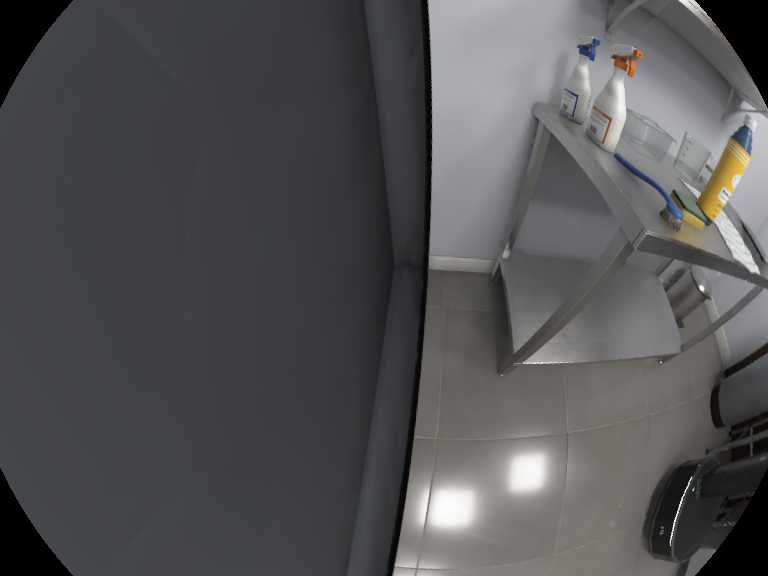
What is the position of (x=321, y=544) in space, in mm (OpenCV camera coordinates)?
(-143, 587, 360)

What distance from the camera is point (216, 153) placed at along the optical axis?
0.152 metres

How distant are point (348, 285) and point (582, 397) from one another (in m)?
1.168

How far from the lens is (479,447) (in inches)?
32.87

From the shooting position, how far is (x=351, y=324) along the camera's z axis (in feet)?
1.945

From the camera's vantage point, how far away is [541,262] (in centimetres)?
105.7

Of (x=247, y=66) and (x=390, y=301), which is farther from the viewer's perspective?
(x=390, y=301)

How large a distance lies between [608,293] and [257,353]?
1.415 m

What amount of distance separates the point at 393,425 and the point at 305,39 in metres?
1.151

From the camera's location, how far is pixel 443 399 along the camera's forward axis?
968 millimetres

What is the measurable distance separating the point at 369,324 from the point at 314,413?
438mm

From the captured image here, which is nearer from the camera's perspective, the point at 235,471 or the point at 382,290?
the point at 235,471

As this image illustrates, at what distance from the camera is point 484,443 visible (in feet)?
2.759

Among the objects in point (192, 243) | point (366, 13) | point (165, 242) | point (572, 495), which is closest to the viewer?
point (165, 242)

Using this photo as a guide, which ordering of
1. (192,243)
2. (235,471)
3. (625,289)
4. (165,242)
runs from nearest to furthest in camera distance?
(165,242)
(192,243)
(235,471)
(625,289)

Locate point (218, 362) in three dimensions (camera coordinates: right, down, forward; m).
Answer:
(-0.139, 0.062, 0.177)

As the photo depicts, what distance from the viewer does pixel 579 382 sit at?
902mm

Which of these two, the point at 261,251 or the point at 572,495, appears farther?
the point at 572,495

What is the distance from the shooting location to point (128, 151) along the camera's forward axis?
0.077m

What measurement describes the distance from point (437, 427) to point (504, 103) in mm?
1194

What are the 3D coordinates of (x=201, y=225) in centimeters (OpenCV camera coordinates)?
(-13.6, -4.6, 15.2)

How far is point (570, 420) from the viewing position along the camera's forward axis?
81.7 centimetres

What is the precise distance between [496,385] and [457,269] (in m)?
0.625
